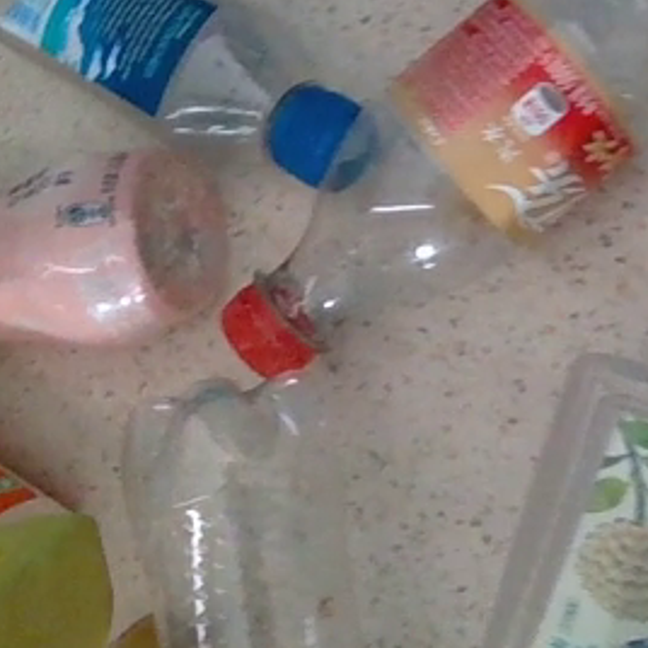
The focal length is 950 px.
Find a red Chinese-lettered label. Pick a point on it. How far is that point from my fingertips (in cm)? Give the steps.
Where the fingertips would meet: pixel (467, 559), depth ≈ 9.3 cm
Red Chinese-lettered label: pixel (506, 107), depth ≈ 24.9 cm
Forward = object depth - fingertip depth = 24.9 - 9.3 = 15.6 cm
Right of the fingertips ≈ 1.3 cm
Down from the fingertips ≈ -6.1 cm
Straight-line distance = √(forward² + right² + down²) = √(15.6² + 1.3² + (-6.1)²) = 16.8 cm
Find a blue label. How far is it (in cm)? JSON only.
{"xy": [114, 22], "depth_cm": 30.8}
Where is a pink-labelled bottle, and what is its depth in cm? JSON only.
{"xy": [102, 247], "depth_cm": 28.6}
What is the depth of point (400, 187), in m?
0.262
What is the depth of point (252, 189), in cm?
34.0
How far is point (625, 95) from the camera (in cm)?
25.1
